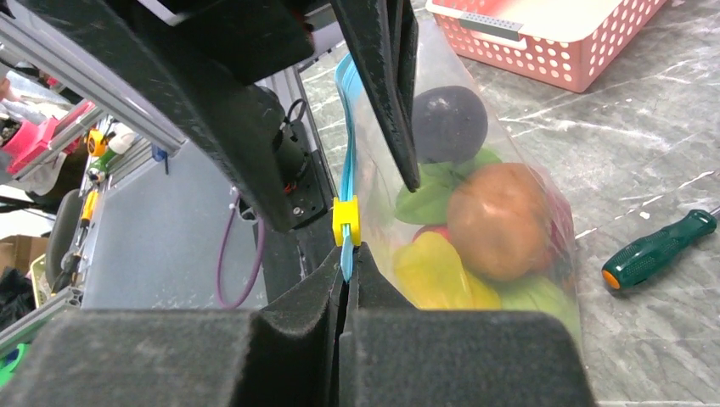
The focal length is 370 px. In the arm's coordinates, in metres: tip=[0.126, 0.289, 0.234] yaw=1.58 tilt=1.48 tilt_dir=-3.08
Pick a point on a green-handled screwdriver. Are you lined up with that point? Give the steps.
Green-handled screwdriver: at (651, 252)
Spot straight below the gripper: (478, 355)
Offset right in the picture: about 0.144 m
Offset up in the picture: about 0.055 m
Picture right, in the arm's axes = (cos(yaw), sin(yaw)) = (cos(1.58), sin(1.58)) = (-0.009, 1.000)
Picture up, in the arm's axes = (-sin(yaw), cos(yaw)) = (-1.000, -0.009)
Move = offset right * picture right + offset up * picture up = 0.144 * (-0.009, 1.000) + 0.055 * (-1.000, -0.009) = (-0.056, 0.144) m
New position = tip + move = (0.126, 0.289) + (-0.056, 0.144) = (0.070, 0.433) m
Length of the move = sqrt((-0.056)^2 + 0.144^2) = 0.155 m
Lined up (within 0.02 m)? 0.155 >= 0.02, so no
